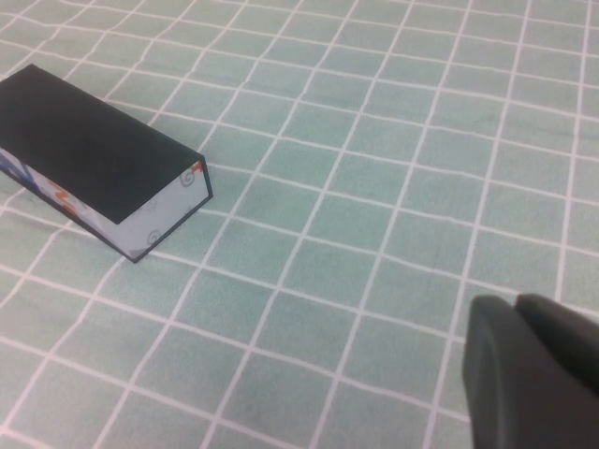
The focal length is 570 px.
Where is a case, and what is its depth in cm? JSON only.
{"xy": [94, 154], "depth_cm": 34.8}
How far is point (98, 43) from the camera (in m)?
0.497
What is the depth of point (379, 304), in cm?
31.7
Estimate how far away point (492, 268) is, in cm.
32.9
